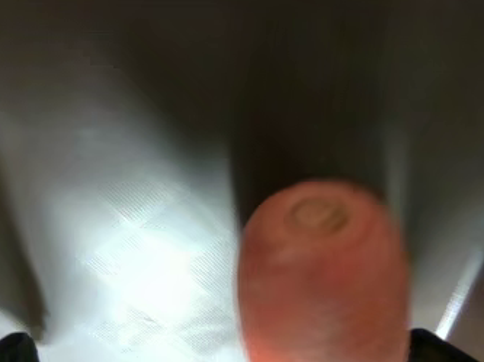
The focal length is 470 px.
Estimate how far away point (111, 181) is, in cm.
8.5
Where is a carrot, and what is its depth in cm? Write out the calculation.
Position in the image: (321, 284)
Opposite edges: (240, 315), (406, 315)
Apparent span = 406 - 240 = 166 px
True span ≈ 2.8 cm
Distance from the camera = focal length × true span / apparent span = 470 × 2.8 / 166 = 7.9 cm
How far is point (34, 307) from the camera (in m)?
0.10
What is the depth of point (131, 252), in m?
0.09
